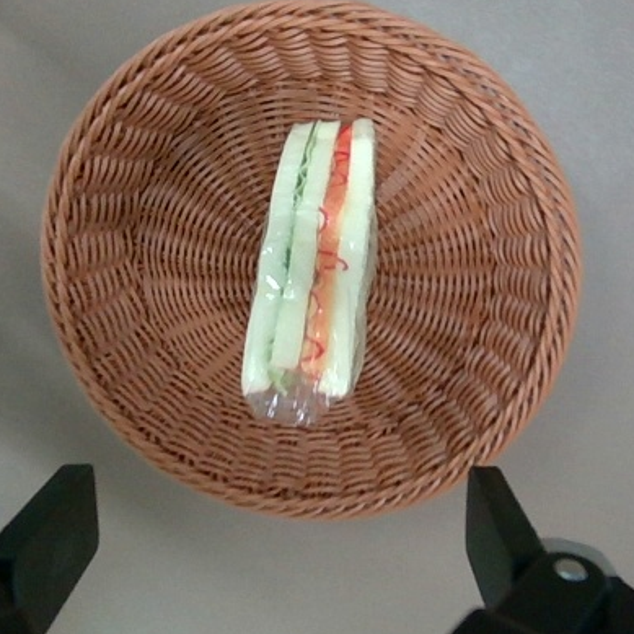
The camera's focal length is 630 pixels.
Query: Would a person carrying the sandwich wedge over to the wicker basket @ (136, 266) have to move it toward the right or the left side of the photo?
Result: Left.
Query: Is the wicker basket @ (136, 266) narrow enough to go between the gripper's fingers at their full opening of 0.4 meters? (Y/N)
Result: Y.
